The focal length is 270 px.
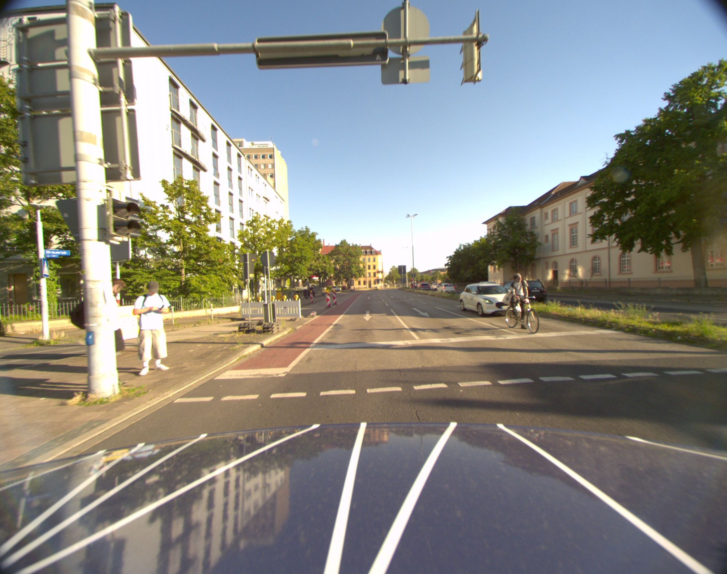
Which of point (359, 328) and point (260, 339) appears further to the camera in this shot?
point (359, 328)

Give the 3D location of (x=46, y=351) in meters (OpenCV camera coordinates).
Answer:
(-10.96, 2.24, 9.16)

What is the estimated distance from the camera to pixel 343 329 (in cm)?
1113

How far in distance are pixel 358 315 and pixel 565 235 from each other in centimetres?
3605

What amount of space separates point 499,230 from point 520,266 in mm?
8680

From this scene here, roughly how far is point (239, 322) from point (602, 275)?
37.9 m

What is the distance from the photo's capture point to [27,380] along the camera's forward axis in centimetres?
553

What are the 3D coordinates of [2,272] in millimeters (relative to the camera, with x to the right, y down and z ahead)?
(-21407, -809, 15762)

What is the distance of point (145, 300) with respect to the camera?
5023 millimetres

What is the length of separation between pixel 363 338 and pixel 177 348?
565 cm

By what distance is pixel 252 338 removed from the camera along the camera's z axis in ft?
30.0

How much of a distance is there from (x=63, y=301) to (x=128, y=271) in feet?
17.3

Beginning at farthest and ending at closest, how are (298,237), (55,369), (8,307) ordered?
(298,237), (8,307), (55,369)

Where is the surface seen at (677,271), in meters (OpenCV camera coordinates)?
(27.02, -1.29, 22.92)

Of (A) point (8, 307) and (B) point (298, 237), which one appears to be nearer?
(A) point (8, 307)

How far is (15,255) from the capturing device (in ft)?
44.2

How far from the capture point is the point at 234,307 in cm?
1956

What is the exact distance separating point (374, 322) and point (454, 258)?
63379mm

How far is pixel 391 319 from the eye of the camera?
13155 mm

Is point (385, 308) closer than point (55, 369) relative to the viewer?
No

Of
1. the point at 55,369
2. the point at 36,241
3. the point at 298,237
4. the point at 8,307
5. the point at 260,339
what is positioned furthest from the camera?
the point at 298,237

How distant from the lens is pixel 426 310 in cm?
1636

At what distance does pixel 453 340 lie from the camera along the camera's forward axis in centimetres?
771
